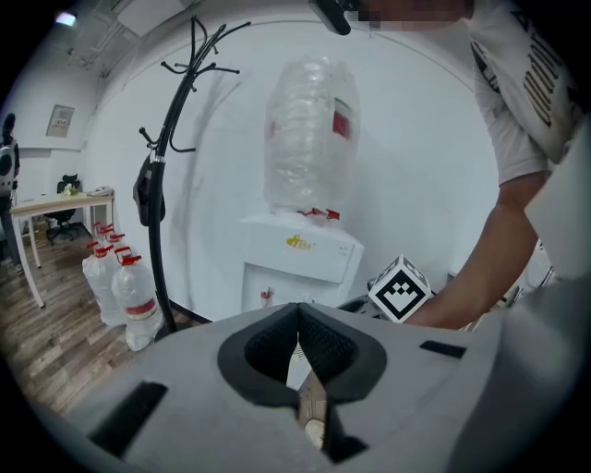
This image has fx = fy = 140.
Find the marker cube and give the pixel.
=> (x=403, y=288)
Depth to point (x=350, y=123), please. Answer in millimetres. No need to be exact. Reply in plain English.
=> From the lens, point (x=350, y=123) is about 321 mm away.
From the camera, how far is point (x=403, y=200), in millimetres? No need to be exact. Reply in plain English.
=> In this image, the depth of point (x=403, y=200) is roughly 537 mm.
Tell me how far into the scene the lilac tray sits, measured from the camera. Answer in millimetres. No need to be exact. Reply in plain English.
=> I can't see the lilac tray here.
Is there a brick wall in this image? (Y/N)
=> N
